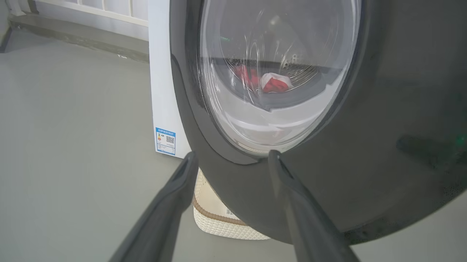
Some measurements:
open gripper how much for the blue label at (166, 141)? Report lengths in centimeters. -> The physical width of the blue label at (166, 141) comes out to 7.2 centimeters.
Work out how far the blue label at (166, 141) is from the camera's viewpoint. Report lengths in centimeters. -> The depth of the blue label at (166, 141) is 60.8 centimeters.
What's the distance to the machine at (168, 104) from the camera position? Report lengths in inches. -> The machine at (168, 104) sits 20.3 inches from the camera.
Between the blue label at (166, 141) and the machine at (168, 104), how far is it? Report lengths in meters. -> The direct distance between the machine at (168, 104) and the blue label at (166, 141) works out to 0.148 meters.
